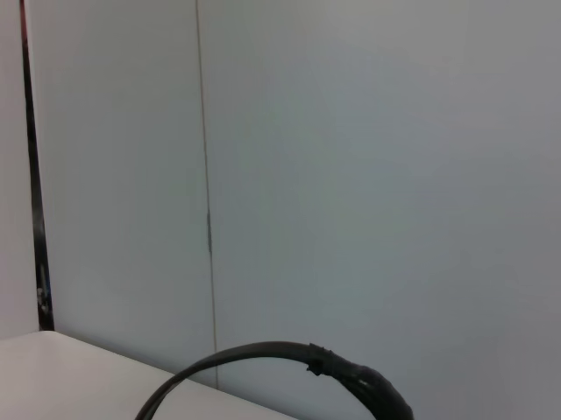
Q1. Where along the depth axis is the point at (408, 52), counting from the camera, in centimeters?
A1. 44.2 cm.

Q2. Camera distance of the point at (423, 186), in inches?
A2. 17.7 in.

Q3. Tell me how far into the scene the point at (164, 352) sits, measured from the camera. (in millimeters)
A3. 698 mm.

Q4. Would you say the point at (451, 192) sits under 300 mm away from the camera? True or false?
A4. False.

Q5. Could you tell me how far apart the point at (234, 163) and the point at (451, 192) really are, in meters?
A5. 0.243 m.

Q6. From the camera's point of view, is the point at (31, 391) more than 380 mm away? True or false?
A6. True.

